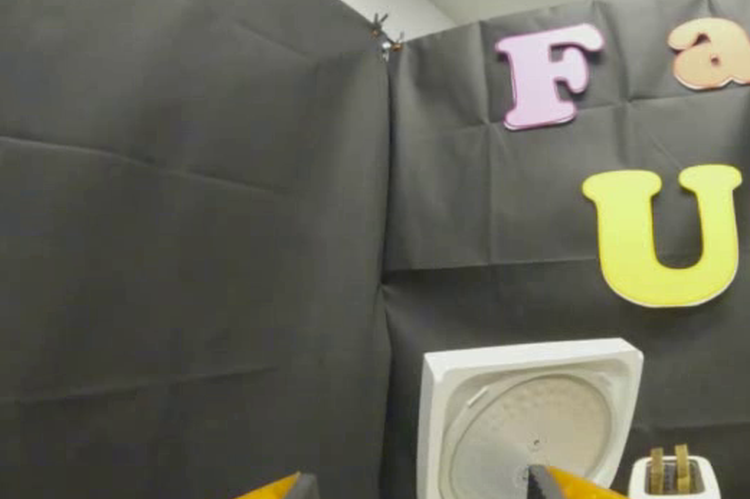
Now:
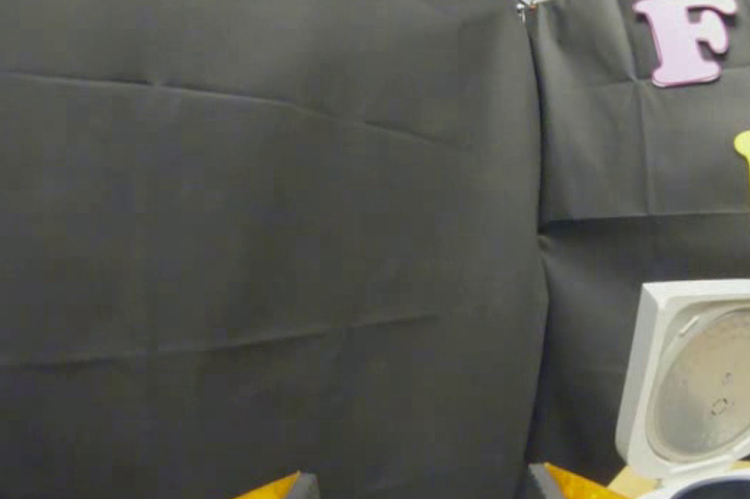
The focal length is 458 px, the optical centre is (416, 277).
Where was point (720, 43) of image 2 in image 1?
[579, 82]
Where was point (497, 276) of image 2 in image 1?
[332, 327]
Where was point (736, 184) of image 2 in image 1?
[583, 230]
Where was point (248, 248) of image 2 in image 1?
[62, 300]
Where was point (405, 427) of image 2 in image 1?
[237, 482]
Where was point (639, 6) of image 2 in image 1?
[502, 45]
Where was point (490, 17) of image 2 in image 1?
[349, 58]
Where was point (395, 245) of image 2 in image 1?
[216, 297]
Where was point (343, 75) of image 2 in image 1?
[172, 121]
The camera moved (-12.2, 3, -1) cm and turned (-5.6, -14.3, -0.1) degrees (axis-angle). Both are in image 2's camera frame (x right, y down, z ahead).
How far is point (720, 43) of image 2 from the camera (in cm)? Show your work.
In image 1: (579, 82)
Lens distortion: too large to triangulate
Depth by eye ≈ 81.8 cm
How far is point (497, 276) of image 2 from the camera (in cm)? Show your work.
In image 1: (332, 327)
Lens distortion: too large to triangulate
Depth by eye ≈ 107.8 cm
